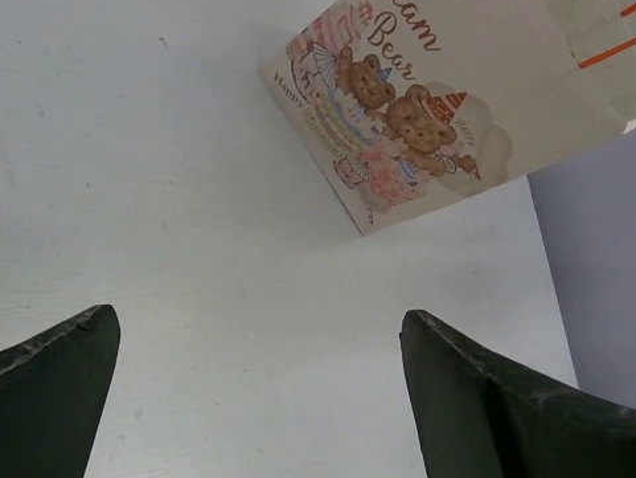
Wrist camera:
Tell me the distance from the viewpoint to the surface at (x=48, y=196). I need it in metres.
Maybe 0.375 metres.
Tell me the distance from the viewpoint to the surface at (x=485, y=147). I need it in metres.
Maybe 0.428 metres.
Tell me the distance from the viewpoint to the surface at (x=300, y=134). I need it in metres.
Maybe 0.548 metres.
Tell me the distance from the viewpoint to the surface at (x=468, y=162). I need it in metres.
Maybe 0.447 metres.
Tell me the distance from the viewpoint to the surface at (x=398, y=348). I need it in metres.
Maybe 0.561 metres.
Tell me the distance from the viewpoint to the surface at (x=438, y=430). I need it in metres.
Maybe 0.116 metres.
